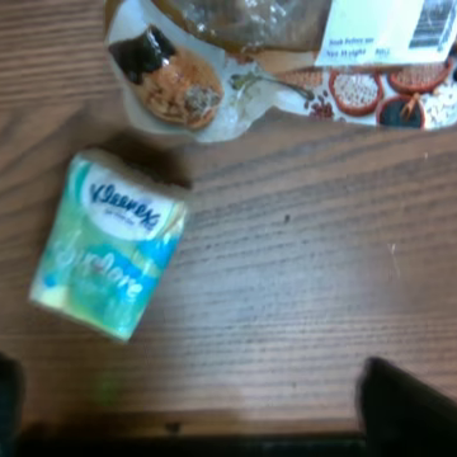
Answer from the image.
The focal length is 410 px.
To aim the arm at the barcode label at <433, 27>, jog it 83 mm right and 73 mm up.
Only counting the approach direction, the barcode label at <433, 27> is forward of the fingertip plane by 81 mm.
